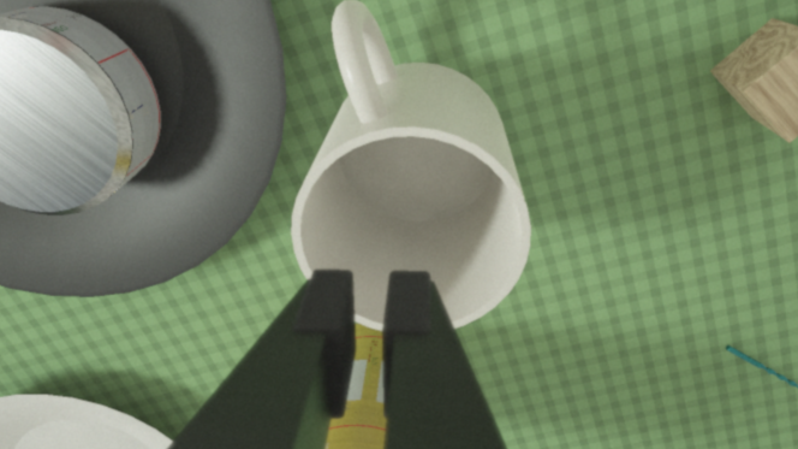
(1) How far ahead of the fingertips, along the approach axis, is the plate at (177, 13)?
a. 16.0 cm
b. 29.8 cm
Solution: a.
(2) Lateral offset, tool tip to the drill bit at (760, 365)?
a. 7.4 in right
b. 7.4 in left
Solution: a.
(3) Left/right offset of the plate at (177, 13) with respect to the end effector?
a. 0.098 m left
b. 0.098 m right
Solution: a.
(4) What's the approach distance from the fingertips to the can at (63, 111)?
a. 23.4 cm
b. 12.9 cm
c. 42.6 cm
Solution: b.
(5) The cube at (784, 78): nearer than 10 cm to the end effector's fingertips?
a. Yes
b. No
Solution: b.
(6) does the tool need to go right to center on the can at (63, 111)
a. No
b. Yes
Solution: a.
